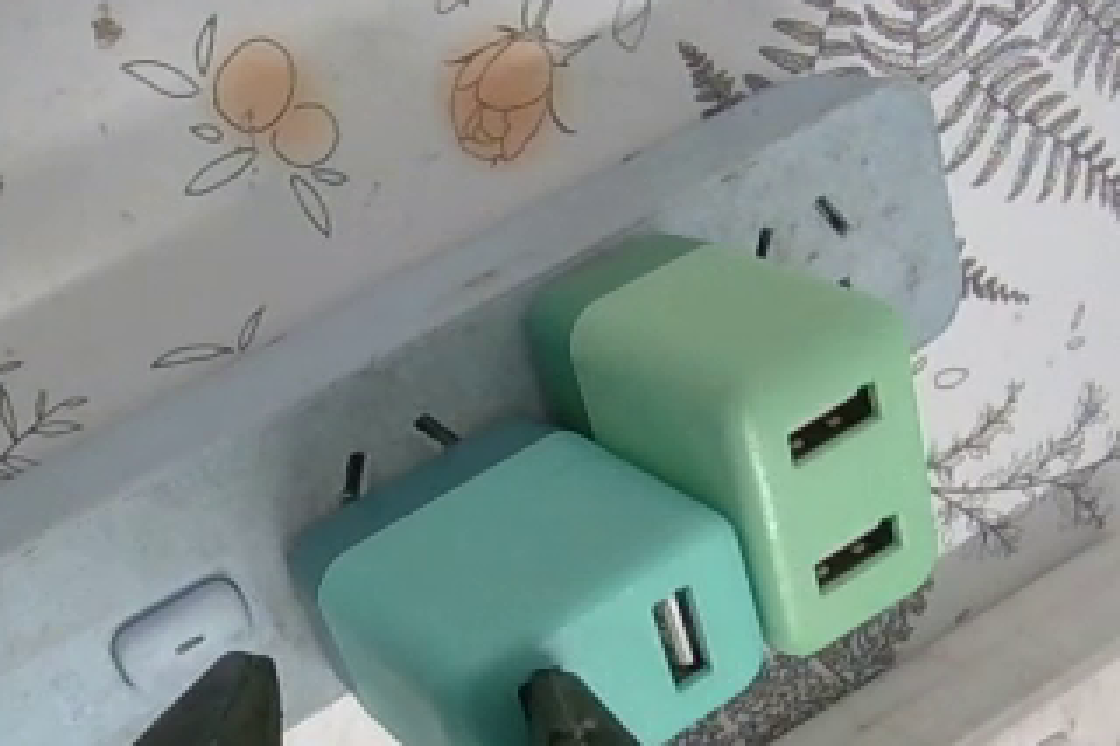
The real-world length of the green plug at x=712, y=394 comes to approximately 5 cm.
Width-wise, the green plug at x=712, y=394 comes in at 3 cm.
The distance separating the teal plug at x=491, y=586 and the green plug at x=712, y=394 is roughly 3 cm.
